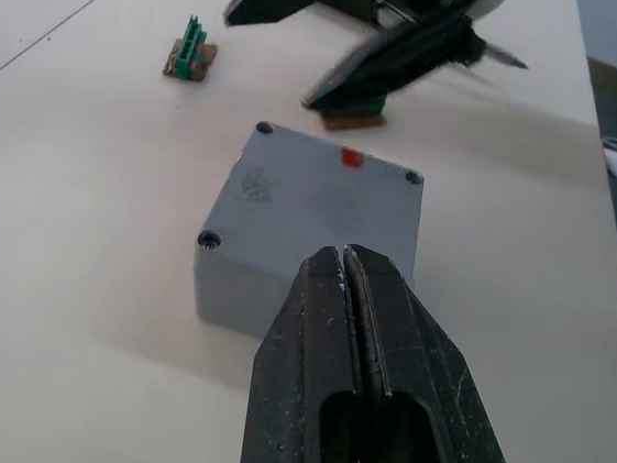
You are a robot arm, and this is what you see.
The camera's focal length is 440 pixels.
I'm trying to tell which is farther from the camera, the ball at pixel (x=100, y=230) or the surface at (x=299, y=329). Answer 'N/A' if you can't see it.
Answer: N/A
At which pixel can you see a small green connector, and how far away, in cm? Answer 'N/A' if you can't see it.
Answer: (x=190, y=53), 22.9 cm
